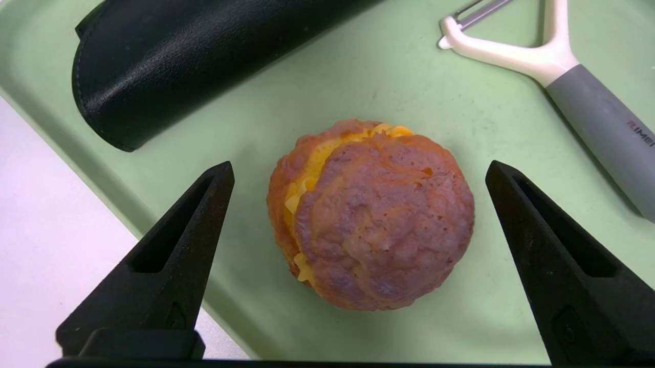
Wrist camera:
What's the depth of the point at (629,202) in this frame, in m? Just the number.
0.16

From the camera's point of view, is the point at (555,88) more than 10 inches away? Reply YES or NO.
NO.

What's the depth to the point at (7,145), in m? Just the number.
0.16

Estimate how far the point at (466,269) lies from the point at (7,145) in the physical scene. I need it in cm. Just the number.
23

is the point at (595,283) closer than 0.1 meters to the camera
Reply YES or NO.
YES.

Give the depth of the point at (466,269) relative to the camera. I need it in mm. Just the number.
152

